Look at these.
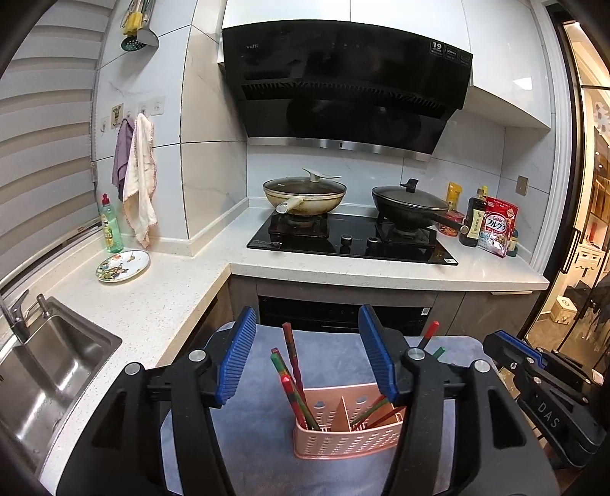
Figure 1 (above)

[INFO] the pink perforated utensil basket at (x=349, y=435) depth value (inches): 7.9
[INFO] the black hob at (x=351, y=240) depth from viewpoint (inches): 31.1
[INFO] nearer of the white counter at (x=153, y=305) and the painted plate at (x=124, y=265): white counter
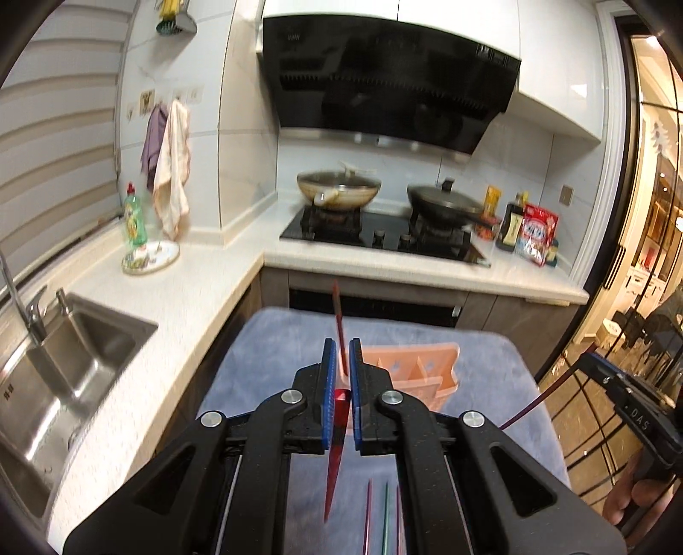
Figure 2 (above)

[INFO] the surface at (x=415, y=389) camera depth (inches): 12.6
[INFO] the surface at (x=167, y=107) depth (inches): 21.2
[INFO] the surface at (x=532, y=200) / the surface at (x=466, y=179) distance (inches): 17.8
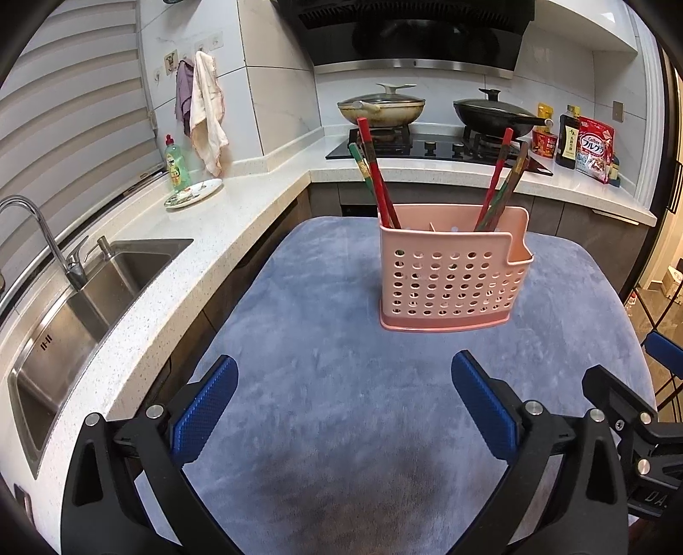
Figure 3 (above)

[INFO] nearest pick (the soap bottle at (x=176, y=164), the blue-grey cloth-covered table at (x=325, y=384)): blue-grey cloth-covered table
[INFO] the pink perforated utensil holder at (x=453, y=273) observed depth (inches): 10.2
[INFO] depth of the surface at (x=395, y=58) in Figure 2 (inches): 24.7
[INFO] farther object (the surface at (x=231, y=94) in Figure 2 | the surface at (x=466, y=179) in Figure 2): surface at (x=466, y=179) in Figure 2
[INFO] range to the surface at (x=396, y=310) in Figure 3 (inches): 12.4
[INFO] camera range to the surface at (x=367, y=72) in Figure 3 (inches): 36.3
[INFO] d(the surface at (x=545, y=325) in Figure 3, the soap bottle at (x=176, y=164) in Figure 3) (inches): 43.2
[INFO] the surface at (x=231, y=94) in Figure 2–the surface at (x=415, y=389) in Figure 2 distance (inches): 33.9
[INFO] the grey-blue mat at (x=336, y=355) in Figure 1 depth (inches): 18.3
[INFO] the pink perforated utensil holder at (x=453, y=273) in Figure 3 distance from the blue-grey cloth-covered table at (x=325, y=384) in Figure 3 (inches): 7.3
